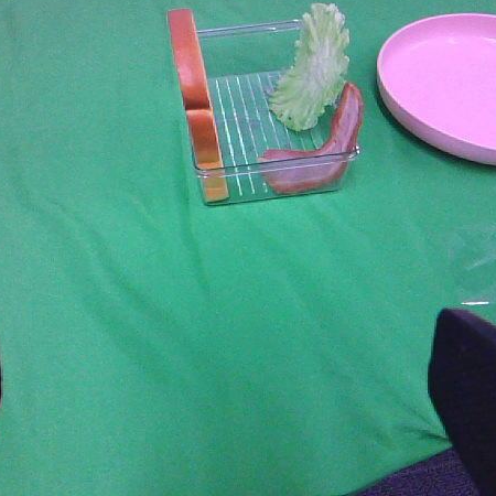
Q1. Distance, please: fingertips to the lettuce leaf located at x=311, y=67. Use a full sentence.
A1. The distance from the fingertips to the lettuce leaf located at x=311, y=67 is 410 millimetres.

